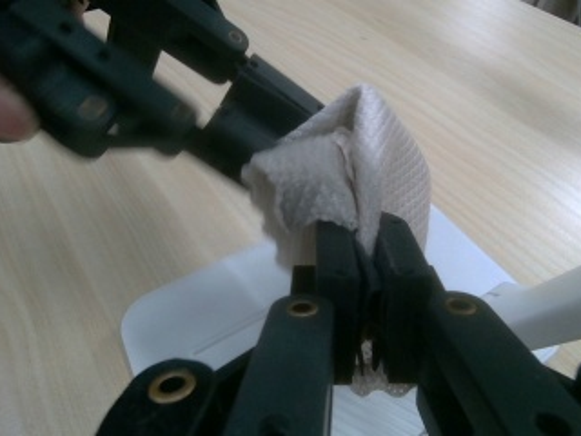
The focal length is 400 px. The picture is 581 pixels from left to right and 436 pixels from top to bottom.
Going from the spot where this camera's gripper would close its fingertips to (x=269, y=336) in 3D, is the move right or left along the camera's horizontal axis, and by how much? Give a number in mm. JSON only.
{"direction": "left", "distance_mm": 21}

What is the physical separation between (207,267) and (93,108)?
0.11 metres

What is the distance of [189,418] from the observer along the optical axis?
1.97 inches

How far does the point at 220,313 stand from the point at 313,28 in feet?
0.98

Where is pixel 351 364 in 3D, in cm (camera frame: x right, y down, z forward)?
(1.2, 2.8, 7.4)

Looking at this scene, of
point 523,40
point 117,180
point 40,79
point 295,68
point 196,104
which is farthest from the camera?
point 523,40

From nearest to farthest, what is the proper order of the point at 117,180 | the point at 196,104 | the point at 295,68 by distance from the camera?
the point at 117,180, the point at 196,104, the point at 295,68

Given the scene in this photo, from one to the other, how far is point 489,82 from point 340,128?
285 millimetres

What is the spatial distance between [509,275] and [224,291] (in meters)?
0.14

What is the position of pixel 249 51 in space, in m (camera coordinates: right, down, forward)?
(-0.035, -0.145, 0.348)

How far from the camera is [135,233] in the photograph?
0.752 feet

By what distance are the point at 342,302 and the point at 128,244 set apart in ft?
0.60

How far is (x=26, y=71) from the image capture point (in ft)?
0.33

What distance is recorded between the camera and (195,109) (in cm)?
11.7

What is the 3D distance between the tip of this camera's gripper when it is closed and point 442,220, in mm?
120

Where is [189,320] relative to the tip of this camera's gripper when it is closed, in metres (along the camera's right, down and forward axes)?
(-0.063, 0.039, 0.070)

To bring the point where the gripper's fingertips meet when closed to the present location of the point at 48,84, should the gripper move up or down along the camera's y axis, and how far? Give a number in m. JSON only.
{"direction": "up", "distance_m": 0.040}

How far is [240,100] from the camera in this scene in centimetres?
13.5

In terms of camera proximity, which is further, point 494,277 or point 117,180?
point 117,180

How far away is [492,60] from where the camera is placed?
1.115 ft

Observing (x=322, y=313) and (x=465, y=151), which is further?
(x=465, y=151)

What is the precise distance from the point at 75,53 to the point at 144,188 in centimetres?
15.2

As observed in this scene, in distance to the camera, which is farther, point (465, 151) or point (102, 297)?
point (465, 151)

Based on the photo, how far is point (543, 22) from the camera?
0.39 metres

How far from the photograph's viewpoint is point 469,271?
0.624 ft

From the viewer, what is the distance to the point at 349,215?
0.09 m

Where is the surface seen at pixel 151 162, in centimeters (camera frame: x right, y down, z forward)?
(-8.9, -3.6, 26.4)
